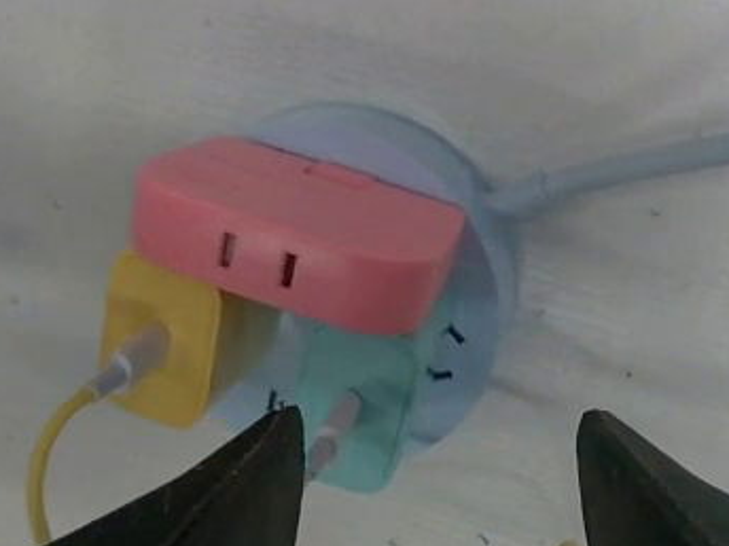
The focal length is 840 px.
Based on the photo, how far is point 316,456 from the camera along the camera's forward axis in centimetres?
16.8

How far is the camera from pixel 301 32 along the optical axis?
234 mm

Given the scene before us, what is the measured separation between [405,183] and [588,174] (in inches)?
1.94

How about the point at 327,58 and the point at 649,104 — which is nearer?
the point at 649,104

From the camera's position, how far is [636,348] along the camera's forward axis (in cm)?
23.4

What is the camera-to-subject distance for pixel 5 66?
0.867 feet

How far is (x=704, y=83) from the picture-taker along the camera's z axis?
8.18 inches

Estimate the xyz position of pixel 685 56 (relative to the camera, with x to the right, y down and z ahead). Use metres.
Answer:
(0.081, -0.055, 0.207)

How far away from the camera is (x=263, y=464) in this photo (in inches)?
4.61

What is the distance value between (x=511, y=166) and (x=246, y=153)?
0.074 m

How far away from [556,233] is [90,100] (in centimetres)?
14.3

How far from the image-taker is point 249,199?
169mm

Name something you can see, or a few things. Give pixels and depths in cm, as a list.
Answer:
- flat pink rectangular block (297, 233): 16.0 cm
- small teal cube plug (357, 413): 18.1 cm
- yellow cube plug (166, 341): 19.1 cm

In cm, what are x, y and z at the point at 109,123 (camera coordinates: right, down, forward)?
(-7.6, -4.4, 26.0)

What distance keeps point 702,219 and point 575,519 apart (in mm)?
104

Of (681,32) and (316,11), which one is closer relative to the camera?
(681,32)

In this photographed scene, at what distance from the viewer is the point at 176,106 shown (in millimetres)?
252

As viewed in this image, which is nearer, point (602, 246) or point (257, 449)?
point (257, 449)
